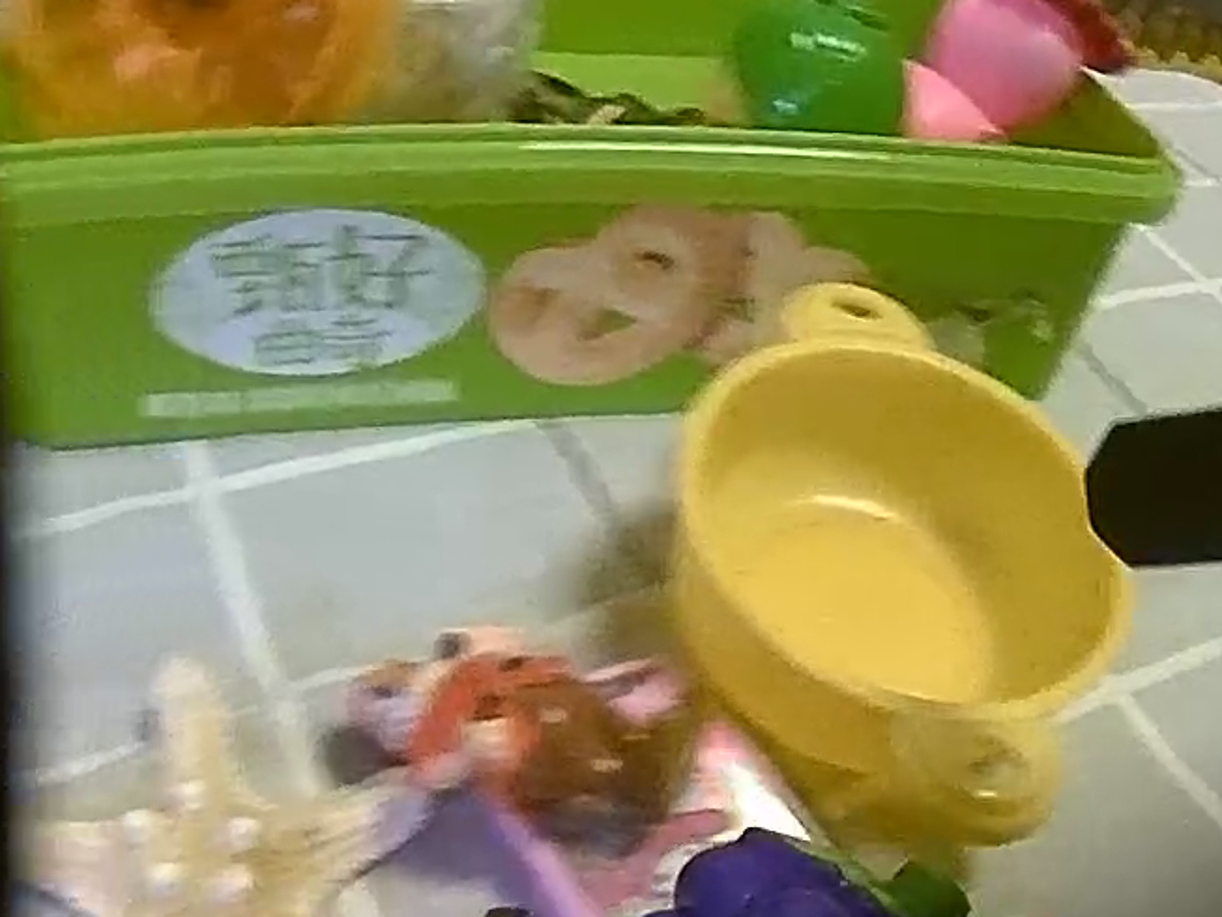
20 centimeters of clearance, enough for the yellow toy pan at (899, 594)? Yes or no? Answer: Yes.
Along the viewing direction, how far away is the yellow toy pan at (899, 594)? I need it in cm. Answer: 25.5 centimeters.
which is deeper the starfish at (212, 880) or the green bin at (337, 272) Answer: The green bin.
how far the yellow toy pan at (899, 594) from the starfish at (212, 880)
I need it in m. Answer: 0.131 meters.
